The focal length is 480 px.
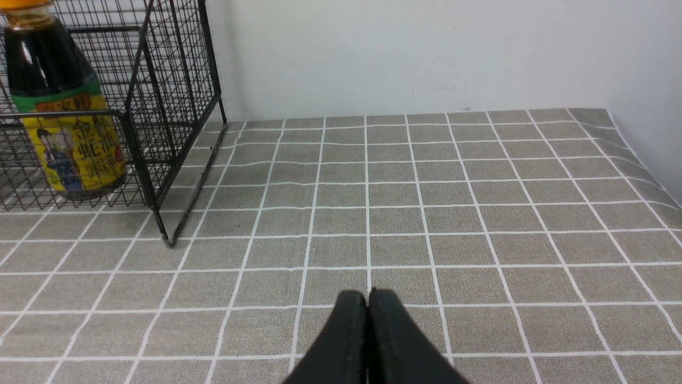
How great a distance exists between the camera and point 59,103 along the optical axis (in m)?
0.337

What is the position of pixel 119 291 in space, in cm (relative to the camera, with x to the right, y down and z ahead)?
(-17.0, 6.6, 35.6)

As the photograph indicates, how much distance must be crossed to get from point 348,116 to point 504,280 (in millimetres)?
310

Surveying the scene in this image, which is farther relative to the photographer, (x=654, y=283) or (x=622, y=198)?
(x=622, y=198)

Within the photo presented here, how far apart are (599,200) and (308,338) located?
287 millimetres

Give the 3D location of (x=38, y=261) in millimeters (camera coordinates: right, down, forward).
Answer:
(-251, 48, 389)

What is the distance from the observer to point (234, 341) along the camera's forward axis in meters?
0.315

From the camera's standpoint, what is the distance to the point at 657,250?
373 mm

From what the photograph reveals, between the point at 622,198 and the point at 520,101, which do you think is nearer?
the point at 622,198

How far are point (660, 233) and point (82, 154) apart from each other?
17.95 inches

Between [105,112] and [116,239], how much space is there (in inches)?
4.89

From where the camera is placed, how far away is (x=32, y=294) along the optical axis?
0.357m

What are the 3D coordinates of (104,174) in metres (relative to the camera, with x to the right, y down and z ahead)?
(-0.196, -0.021, 0.386)

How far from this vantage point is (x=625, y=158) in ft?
1.592

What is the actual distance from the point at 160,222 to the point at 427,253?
212mm

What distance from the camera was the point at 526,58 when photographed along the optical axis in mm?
548

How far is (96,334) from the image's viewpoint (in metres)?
0.324

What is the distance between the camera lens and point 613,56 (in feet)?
1.790

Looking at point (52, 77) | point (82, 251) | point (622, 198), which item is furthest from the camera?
point (622, 198)

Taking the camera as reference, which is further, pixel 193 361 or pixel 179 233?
pixel 179 233

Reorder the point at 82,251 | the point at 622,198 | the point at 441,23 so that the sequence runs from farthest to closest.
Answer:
the point at 441,23 > the point at 622,198 > the point at 82,251

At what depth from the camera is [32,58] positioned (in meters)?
0.323

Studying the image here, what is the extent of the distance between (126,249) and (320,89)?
28.7 centimetres
